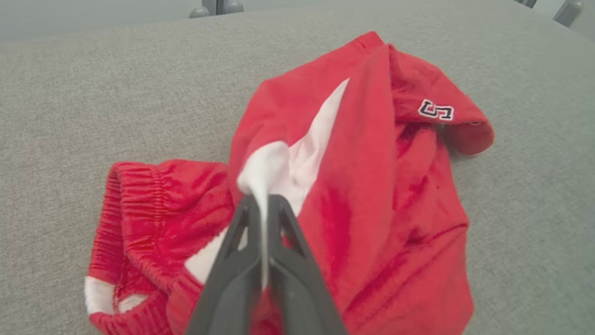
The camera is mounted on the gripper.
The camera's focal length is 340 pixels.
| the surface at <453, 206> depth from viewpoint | 16.7 centimetres. |
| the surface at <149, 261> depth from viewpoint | 13.1 centimetres. |
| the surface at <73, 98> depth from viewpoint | 23.0 centimetres. |
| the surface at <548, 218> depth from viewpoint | 23.4 centimetres. |
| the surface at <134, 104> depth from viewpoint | 23.4 centimetres. |
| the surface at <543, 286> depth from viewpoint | 20.1 centimetres. |
